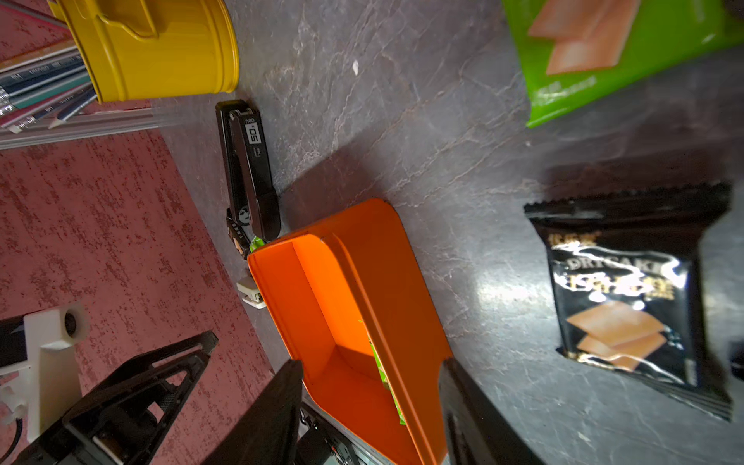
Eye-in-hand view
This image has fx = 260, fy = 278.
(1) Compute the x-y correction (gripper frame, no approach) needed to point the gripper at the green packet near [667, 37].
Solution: Right by 8.3 centimetres; up by 10.0 centimetres.
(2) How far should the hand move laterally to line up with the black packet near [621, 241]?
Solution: Right by 9.2 centimetres.
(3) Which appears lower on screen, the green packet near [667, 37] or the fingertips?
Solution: The fingertips.
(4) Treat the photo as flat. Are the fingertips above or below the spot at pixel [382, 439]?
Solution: Above.
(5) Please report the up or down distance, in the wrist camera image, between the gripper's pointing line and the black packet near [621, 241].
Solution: Up by 4.1 centimetres.
